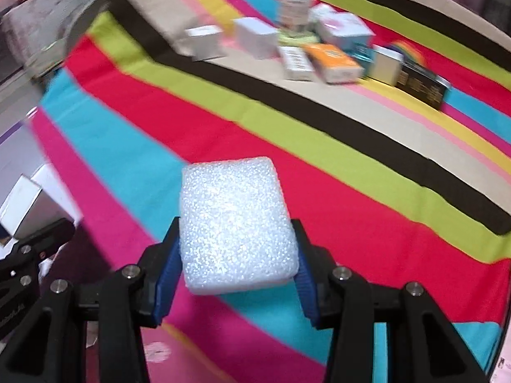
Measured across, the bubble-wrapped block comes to 0.047 meters.
